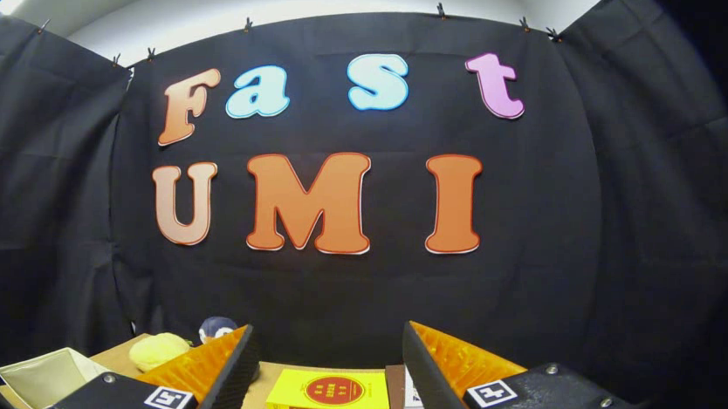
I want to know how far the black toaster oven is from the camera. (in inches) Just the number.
not in this picture
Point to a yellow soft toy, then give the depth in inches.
(158, 350), 18.0 inches
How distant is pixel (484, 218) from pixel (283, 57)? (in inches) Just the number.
34.8
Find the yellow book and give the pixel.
(331, 393)
